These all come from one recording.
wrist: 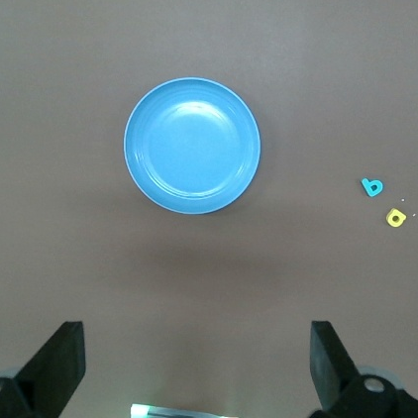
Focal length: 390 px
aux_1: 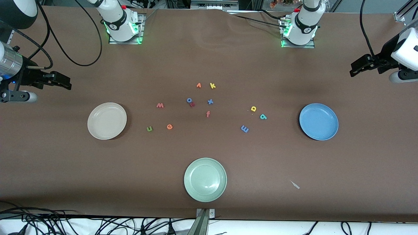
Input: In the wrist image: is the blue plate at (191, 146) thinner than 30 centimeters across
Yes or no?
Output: Yes.
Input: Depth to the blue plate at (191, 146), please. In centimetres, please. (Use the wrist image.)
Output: 57.5 centimeters.
